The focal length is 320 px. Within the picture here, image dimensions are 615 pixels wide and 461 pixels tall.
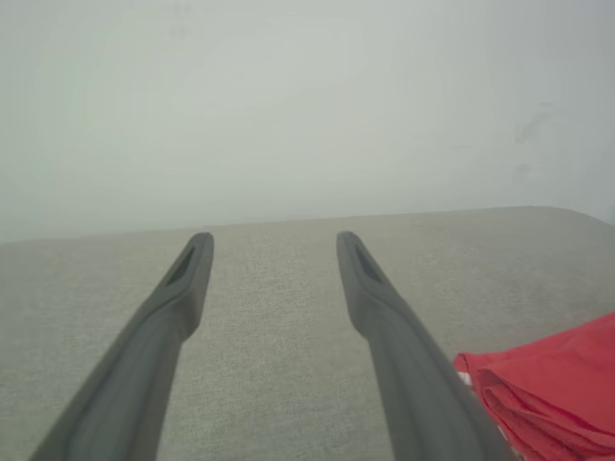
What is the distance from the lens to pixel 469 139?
684 millimetres

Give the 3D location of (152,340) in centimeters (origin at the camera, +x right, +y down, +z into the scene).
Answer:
(-3.3, 2.4, 6.6)

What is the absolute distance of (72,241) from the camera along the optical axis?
0.385 metres

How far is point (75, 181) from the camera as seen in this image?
0.502 meters

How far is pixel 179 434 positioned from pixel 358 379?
0.414ft

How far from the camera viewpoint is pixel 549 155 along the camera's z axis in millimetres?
767

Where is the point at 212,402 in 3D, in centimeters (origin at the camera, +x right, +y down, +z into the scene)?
(-6.5, 11.7, 21.1)

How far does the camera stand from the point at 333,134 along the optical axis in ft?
1.938

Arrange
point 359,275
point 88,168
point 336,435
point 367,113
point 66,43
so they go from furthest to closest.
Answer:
point 367,113 → point 88,168 → point 66,43 → point 336,435 → point 359,275

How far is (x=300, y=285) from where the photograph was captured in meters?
0.321

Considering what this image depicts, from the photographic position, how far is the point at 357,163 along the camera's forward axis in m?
0.633

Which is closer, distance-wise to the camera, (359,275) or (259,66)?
(359,275)

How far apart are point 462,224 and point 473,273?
12.8 centimetres

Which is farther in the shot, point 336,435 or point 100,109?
point 100,109

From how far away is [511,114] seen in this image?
0.683m

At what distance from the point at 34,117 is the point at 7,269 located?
0.878 feet

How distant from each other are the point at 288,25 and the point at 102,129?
34.2 centimetres

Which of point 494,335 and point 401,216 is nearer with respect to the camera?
point 494,335

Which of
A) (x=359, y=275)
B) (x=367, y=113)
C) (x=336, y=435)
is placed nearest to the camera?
(x=359, y=275)

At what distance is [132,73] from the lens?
45.3cm

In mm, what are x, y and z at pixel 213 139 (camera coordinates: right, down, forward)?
(-164, -159, 533)

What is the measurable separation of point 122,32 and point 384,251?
483 millimetres

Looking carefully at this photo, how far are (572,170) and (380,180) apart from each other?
538mm
